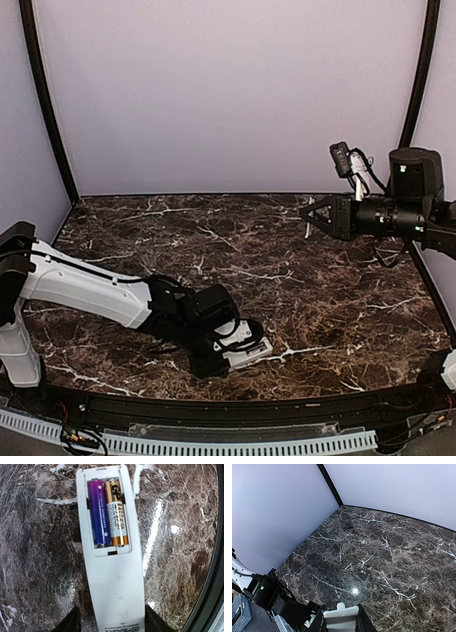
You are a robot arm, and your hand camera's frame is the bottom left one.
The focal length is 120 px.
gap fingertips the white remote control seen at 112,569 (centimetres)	4.5
